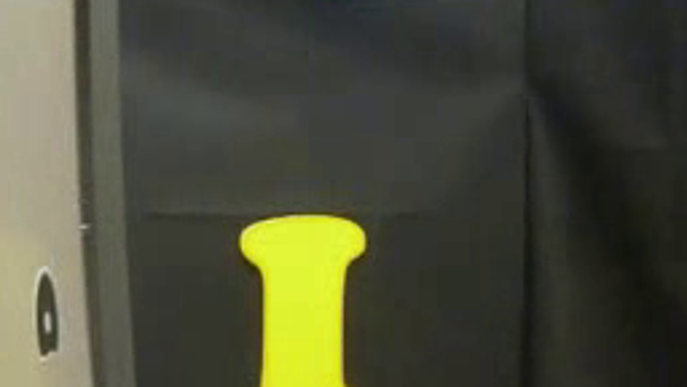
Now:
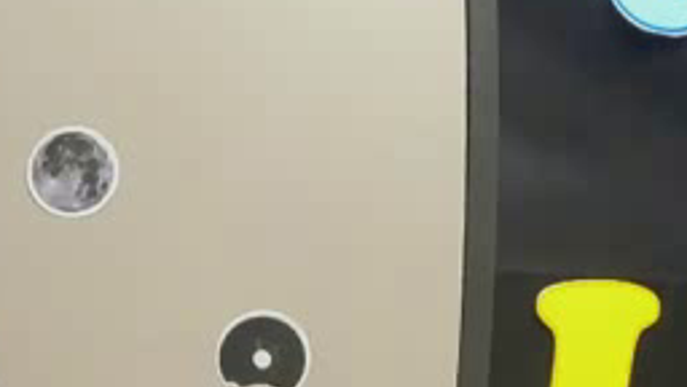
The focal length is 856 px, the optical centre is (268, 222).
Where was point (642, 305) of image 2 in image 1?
[347, 237]
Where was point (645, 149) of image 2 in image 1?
[335, 90]
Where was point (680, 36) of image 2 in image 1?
out of view
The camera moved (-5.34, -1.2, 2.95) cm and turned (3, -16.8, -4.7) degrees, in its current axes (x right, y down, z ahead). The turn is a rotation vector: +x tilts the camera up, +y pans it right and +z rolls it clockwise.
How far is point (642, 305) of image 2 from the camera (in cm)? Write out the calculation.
In image 1: (347, 237)
Lens distortion: too large to triangulate
Estimated depth ≈ 90.4 cm
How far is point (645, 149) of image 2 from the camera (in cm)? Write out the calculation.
In image 1: (335, 90)
Lens distortion: too large to triangulate
Estimated depth ≈ 90.7 cm
